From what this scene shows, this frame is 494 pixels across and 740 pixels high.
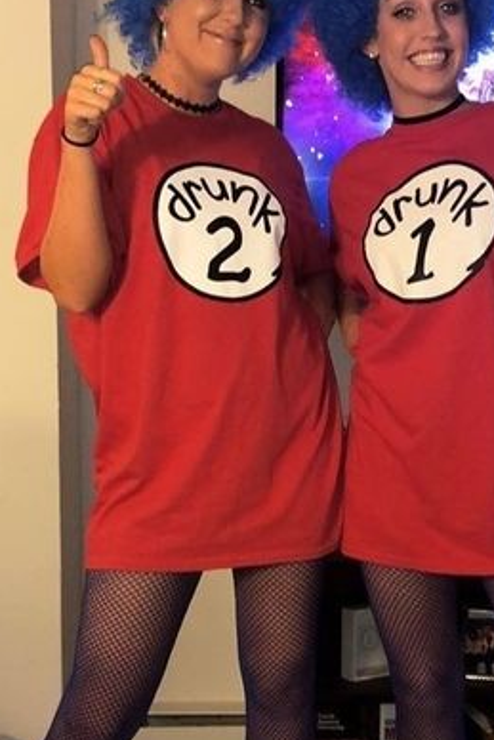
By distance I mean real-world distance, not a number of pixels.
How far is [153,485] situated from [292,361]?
229 mm

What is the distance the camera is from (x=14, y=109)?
7.86ft

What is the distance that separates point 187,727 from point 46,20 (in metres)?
1.41

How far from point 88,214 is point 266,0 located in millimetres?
411

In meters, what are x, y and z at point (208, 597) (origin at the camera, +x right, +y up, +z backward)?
(-0.08, -0.48, -2.66)

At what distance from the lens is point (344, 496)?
161cm

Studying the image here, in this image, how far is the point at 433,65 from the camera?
1.62 m

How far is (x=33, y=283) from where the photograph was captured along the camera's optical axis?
1.60 m

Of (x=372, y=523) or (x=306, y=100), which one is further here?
(x=306, y=100)

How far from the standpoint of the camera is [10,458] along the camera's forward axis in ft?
7.94

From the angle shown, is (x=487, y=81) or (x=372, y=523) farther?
(x=487, y=81)

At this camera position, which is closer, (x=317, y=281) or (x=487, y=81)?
(x=317, y=281)

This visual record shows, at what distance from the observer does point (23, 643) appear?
7.98 feet

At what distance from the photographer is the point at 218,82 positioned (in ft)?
5.40

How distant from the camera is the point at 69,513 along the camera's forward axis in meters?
2.56

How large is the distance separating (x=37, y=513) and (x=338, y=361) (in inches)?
27.0

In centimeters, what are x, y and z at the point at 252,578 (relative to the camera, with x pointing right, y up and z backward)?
(1, -26, -160)

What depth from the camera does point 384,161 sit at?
1.64 meters

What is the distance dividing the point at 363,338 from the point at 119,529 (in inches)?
15.6

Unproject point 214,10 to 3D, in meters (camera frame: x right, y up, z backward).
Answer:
(-0.04, 0.44, -1.61)

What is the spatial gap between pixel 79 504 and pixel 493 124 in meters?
1.37
